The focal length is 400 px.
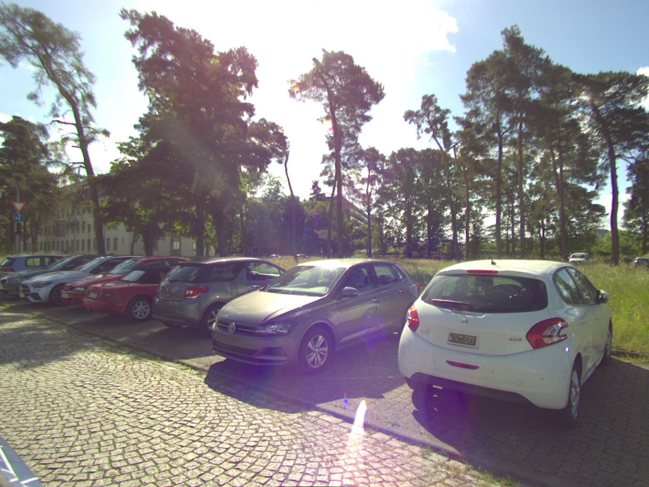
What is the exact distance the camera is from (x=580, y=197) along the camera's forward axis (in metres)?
47.9

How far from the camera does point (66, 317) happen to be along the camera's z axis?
32.1 ft

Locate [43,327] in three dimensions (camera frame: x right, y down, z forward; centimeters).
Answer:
(-590, 171, 839)

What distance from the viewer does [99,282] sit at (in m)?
9.33

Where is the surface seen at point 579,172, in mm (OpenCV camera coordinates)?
(27421, -7409, 44010)

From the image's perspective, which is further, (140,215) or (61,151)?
(140,215)

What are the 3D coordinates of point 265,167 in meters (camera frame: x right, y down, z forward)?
(-3.21, -4.00, 21.75)

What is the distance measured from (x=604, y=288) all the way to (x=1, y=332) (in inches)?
397

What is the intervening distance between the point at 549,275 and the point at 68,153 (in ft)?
130

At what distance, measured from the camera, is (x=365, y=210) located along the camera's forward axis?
56.9 meters

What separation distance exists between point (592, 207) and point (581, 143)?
1024 centimetres

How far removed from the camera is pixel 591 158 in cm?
4395

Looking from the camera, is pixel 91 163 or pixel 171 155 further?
pixel 91 163

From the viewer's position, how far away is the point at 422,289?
4423mm

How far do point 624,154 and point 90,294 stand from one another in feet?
151

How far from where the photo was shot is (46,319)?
963cm

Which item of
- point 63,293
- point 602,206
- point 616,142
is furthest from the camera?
point 602,206

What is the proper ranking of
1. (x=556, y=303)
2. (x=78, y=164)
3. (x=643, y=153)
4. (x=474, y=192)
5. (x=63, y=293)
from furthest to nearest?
(x=474, y=192), (x=643, y=153), (x=78, y=164), (x=63, y=293), (x=556, y=303)

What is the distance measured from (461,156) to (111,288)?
4784 centimetres

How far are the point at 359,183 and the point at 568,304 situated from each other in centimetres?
6085

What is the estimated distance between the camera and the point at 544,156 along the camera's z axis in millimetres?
40265

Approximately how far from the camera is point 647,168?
1494 inches
